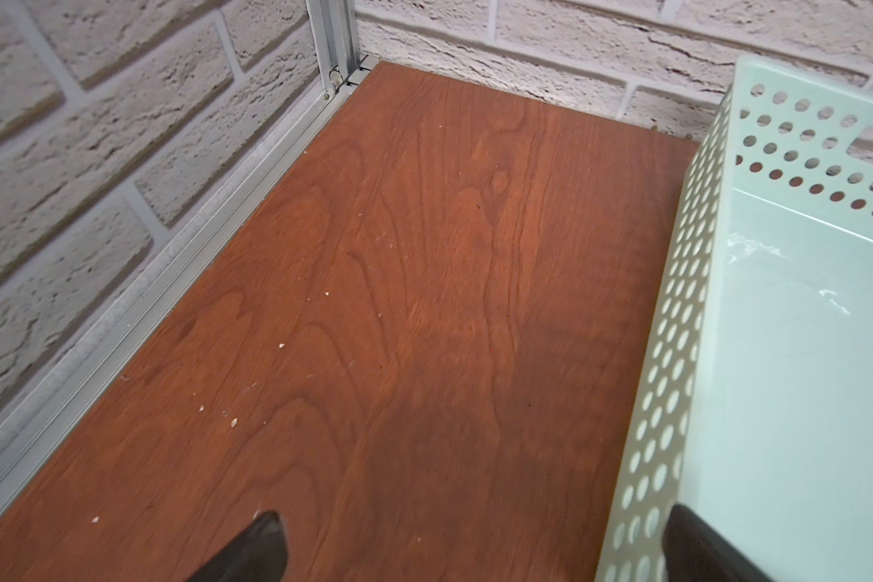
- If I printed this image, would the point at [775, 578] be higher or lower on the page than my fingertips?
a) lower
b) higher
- a)
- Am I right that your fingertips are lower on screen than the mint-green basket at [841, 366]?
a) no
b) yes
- b)
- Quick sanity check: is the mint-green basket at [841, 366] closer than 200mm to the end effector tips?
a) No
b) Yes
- a)
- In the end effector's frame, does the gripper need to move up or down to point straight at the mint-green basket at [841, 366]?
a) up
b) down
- b)
